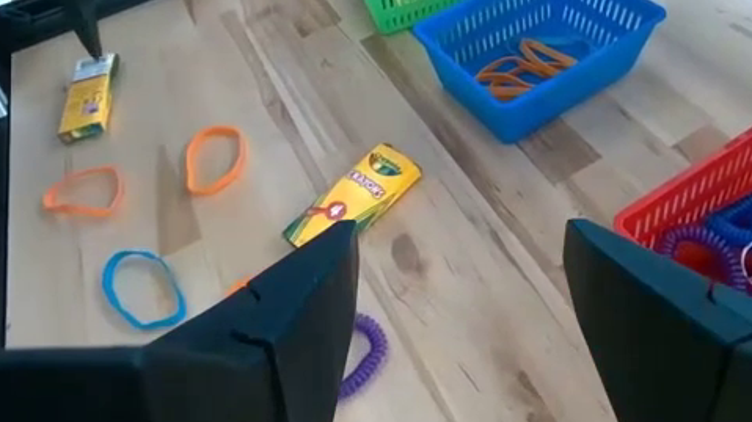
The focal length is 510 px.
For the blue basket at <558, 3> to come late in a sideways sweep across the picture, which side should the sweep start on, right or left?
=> Left
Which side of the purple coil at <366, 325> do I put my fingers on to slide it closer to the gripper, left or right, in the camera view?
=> Left
